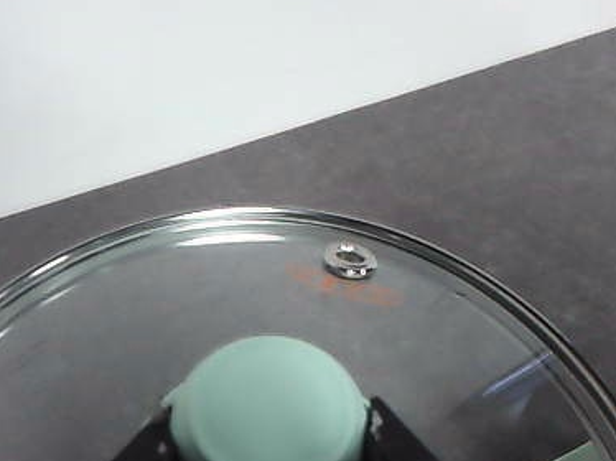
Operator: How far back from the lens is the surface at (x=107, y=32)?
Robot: 54.1 centimetres
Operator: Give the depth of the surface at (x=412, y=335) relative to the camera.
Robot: 16.8 centimetres
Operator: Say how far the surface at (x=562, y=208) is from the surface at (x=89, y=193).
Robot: 38.9 centimetres
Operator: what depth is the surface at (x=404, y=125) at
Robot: 69.8 centimetres
